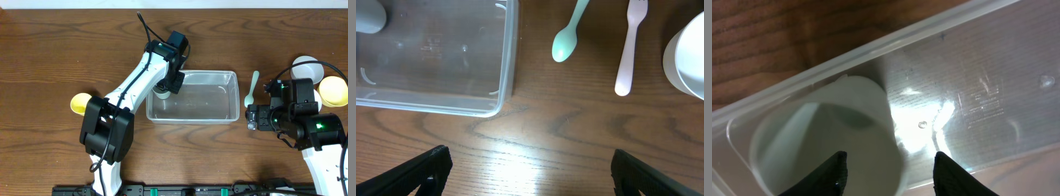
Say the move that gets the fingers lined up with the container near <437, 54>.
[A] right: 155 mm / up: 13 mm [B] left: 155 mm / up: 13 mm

B

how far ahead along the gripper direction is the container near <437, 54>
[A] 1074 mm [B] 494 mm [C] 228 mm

C

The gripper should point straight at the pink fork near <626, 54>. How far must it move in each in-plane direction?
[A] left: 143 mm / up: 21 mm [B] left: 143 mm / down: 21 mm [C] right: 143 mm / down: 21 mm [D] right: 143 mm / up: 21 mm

D

